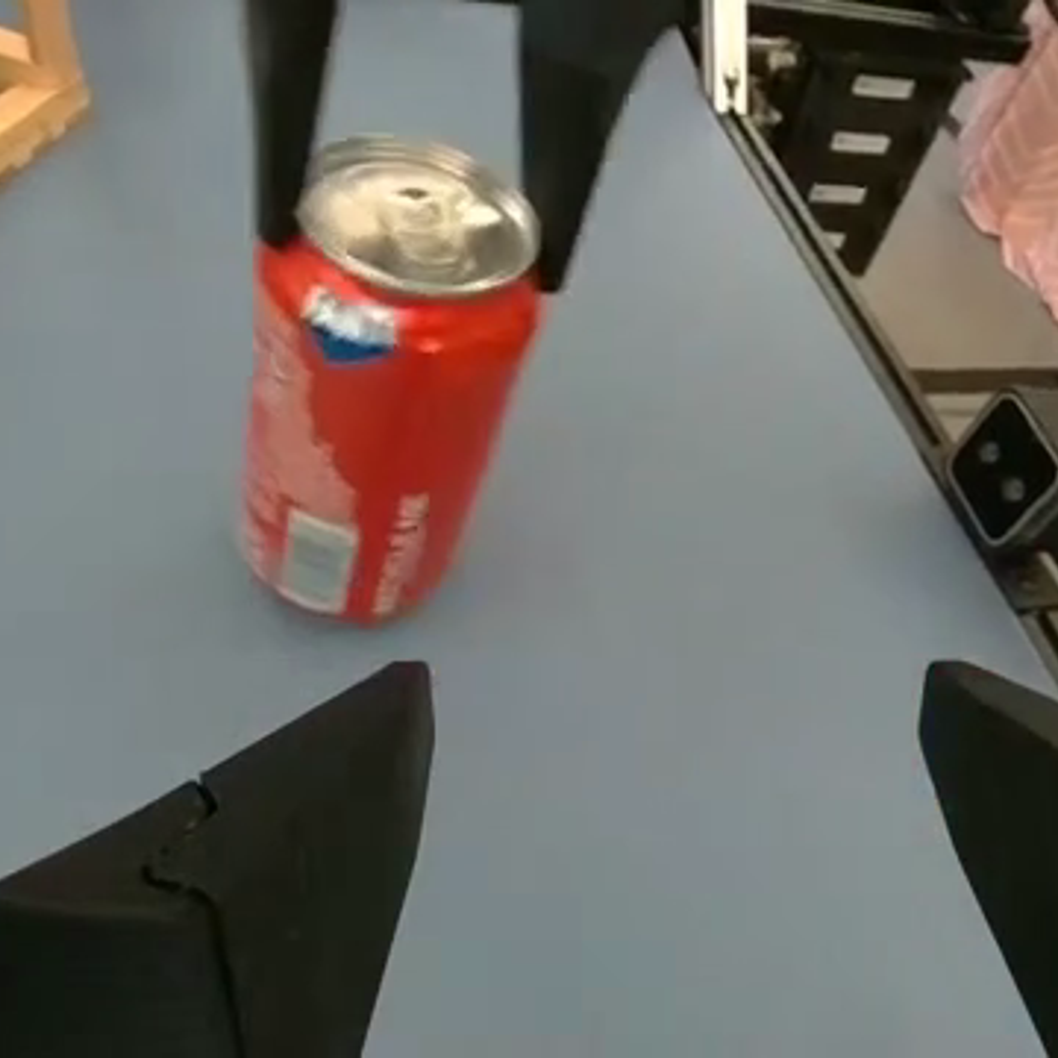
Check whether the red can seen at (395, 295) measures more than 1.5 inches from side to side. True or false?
true
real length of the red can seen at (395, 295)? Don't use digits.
five inches
